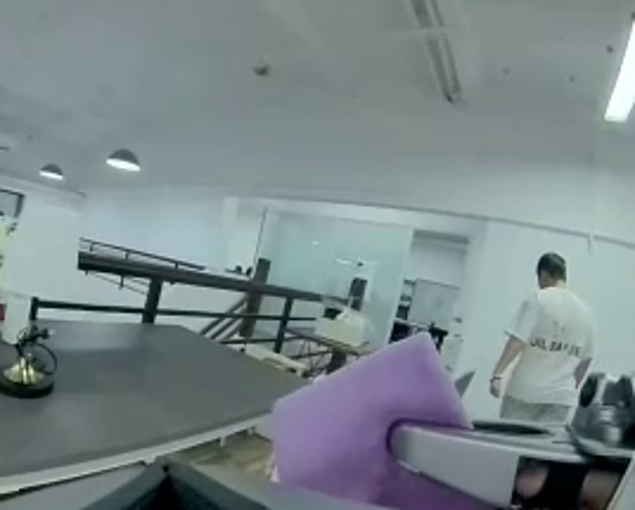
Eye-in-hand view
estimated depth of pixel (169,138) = 5.35 m.
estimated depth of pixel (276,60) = 3.89 m.
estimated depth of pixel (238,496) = 0.08 m.
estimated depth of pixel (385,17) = 3.22 m.
